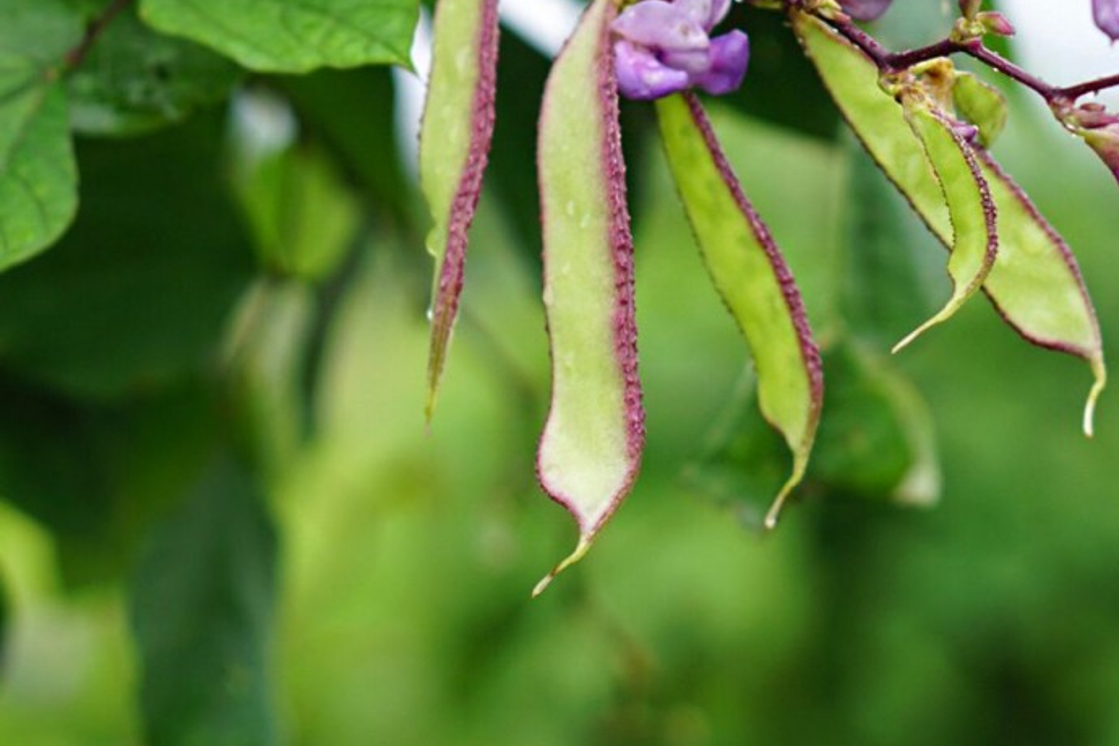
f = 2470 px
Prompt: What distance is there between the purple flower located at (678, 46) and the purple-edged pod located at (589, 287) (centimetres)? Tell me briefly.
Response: roughly 3.5 cm

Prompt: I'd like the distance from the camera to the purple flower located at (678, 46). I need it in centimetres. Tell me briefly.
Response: About 32.6 cm from the camera.

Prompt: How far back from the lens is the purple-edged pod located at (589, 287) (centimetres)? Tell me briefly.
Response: It's 31.4 cm away.

